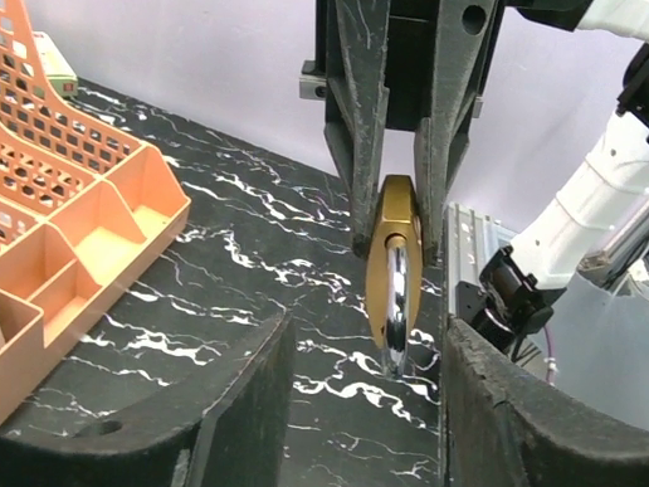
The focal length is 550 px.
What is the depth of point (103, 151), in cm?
62.8
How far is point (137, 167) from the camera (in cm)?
59.8
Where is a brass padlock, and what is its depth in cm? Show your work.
Pixel: (395, 235)
Endpoints: (367, 272), (422, 275)
Size in the image = sqrt((422 - 367)^2 + (275 - 272)^2) = 55 px
Actual size ≈ 1.7 cm
Depth = focal length * actual size / size in the image = 550 * 1.7 / 55 = 17.0 cm
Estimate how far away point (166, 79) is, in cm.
81.5
